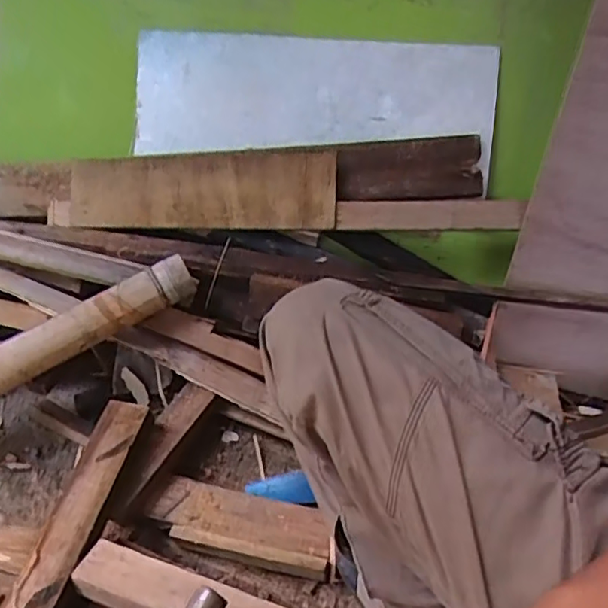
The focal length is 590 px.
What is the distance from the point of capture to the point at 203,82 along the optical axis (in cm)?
98.5

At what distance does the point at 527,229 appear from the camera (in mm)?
898

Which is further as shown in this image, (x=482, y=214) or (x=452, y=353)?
(x=482, y=214)

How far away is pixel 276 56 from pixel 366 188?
0.270 metres

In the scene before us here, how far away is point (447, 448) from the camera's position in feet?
1.375

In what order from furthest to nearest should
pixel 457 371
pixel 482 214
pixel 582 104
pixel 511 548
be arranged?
1. pixel 482 214
2. pixel 582 104
3. pixel 457 371
4. pixel 511 548

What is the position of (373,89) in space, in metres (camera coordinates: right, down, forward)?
(0.115, -0.355, 0.975)

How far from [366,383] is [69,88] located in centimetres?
96.4

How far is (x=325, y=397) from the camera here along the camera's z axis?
0.462 m

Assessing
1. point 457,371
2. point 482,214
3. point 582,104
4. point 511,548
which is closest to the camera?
point 511,548

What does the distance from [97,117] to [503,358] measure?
87.5 cm

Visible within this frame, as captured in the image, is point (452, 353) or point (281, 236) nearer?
point (452, 353)

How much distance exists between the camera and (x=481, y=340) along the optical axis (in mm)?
931

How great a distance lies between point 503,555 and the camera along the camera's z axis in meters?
0.396

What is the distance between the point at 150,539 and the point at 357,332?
50.7 cm

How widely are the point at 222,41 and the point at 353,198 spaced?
0.358 m

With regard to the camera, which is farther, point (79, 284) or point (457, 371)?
point (79, 284)

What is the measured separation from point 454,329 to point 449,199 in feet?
0.662

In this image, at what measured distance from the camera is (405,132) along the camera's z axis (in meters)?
0.953

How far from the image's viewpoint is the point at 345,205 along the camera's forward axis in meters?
0.924

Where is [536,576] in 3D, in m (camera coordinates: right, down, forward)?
(0.153, 0.179, 0.387)

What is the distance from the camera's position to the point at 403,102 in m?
0.968

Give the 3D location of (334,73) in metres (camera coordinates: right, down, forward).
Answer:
(0.050, -0.376, 0.961)
